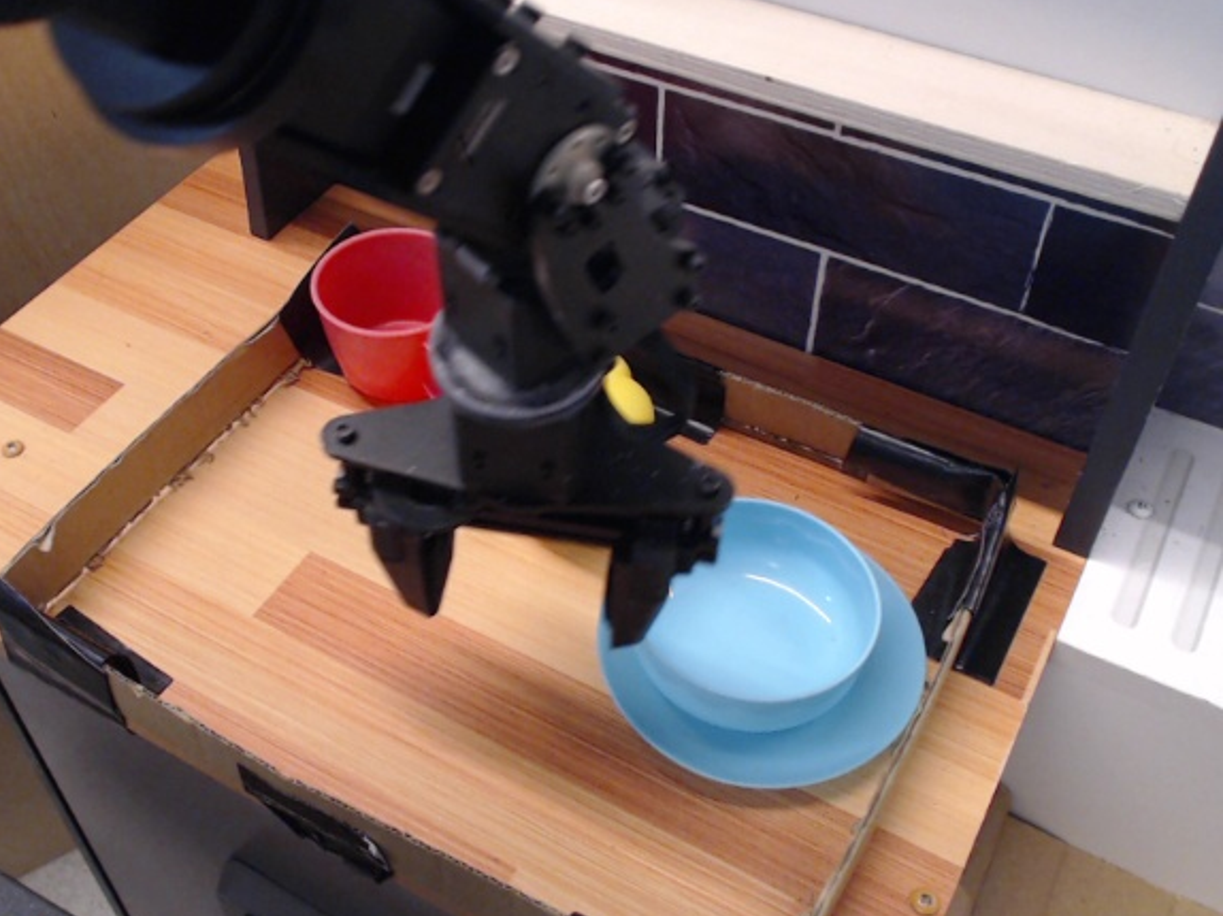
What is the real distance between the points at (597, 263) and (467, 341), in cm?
3.7
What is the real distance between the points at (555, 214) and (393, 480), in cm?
12.7
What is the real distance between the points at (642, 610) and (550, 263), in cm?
13.6
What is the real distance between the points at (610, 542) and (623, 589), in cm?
1.2
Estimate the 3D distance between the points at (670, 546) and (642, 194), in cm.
11.2
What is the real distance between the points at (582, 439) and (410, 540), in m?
0.06
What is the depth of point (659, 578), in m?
0.33
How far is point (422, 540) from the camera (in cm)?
34.1
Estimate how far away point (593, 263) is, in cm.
25.6
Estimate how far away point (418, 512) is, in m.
0.33
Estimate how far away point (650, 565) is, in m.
0.32
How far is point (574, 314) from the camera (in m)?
0.25
